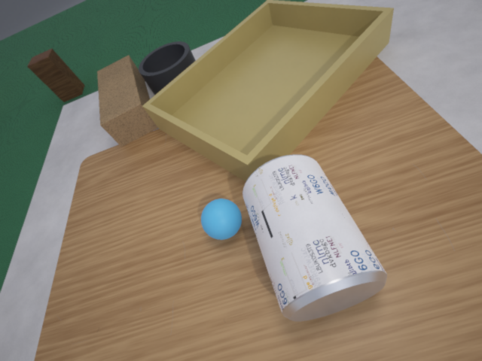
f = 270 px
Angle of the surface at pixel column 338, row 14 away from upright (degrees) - 0°
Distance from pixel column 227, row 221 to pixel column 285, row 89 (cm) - 21.2 centimeters
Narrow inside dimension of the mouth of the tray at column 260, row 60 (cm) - 19.0 centimeters
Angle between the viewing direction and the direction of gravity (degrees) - 39°
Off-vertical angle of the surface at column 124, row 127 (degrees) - 0°
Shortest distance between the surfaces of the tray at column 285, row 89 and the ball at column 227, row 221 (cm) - 3.3 centimeters
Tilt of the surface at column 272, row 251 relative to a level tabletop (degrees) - 49°
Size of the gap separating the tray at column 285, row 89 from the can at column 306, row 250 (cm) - 2.7 centimeters
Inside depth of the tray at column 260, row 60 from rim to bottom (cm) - 3.7 centimeters
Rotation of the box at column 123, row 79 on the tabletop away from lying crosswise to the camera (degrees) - 68°
